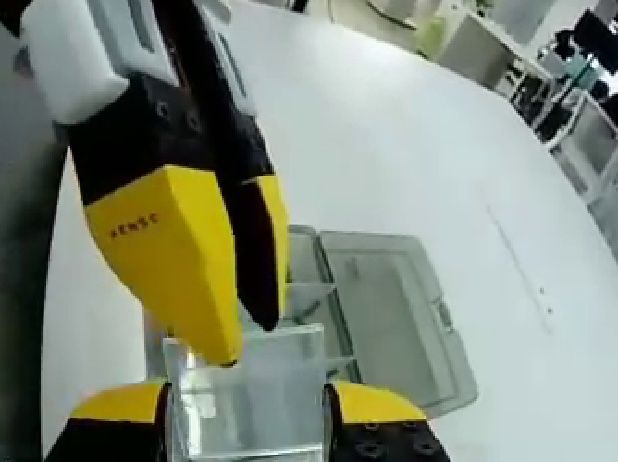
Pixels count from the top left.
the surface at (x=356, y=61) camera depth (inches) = 27.7
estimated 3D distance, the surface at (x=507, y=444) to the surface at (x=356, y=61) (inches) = 26.4
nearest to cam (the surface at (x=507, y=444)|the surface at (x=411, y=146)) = surface at (x=507, y=444)
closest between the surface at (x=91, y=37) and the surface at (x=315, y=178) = surface at (x=91, y=37)
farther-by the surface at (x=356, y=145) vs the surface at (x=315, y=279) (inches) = 8.1
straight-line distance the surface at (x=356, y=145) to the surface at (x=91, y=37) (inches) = 18.1
